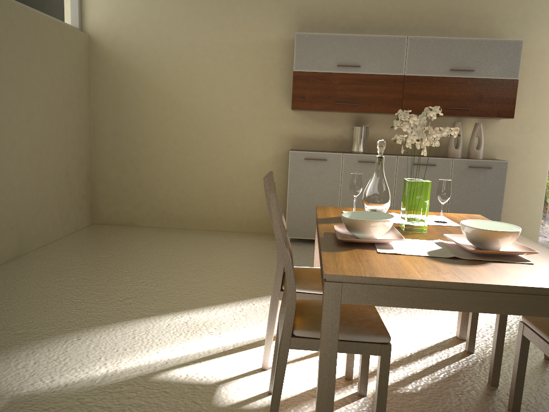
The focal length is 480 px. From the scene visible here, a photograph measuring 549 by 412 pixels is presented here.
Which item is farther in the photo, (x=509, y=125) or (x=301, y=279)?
(x=509, y=125)

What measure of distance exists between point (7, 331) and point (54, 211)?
2273mm

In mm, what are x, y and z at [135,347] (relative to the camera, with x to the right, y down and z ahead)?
(-784, 799, 2690)

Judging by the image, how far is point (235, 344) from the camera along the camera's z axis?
2.78 meters

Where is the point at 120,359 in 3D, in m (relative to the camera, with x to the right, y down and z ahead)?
(-0.82, 0.82, 2.55)

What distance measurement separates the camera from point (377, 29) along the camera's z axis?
5.21m

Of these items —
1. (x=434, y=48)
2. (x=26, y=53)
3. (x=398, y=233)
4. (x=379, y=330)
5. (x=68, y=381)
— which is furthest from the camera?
(x=434, y=48)

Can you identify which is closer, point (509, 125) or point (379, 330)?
point (379, 330)

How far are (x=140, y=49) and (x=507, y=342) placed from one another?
467 centimetres

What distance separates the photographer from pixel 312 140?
5.45m

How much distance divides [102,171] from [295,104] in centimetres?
245

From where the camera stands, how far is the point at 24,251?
4375mm

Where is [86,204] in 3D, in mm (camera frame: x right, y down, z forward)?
(-2205, -16, 5580)

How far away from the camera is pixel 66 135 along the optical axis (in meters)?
5.03

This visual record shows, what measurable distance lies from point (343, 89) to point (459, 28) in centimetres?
147

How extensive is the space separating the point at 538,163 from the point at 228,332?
166 inches

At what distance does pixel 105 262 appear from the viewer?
14.0 feet

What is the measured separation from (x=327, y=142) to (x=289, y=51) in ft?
3.61

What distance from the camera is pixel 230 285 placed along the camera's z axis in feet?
12.5

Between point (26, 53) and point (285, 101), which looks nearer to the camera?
point (26, 53)

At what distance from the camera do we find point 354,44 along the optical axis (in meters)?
4.93

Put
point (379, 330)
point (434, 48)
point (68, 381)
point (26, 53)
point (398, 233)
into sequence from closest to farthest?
point (379, 330), point (398, 233), point (68, 381), point (26, 53), point (434, 48)

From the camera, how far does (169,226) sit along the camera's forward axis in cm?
573
